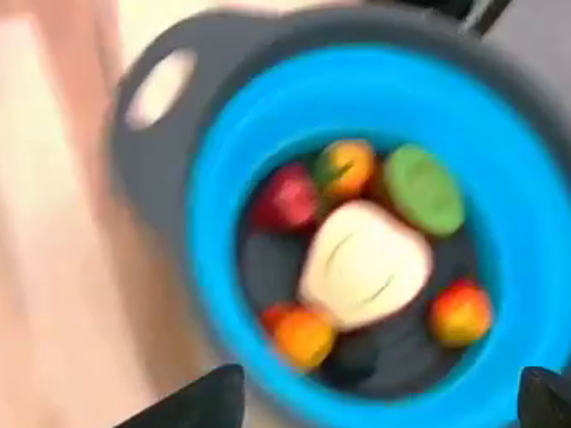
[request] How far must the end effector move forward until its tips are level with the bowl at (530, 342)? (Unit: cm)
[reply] 13.7
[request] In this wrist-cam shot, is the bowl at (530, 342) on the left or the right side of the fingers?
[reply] right
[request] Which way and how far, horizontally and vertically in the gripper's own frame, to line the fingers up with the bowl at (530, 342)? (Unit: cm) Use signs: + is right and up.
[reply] (8.2, -5.5)
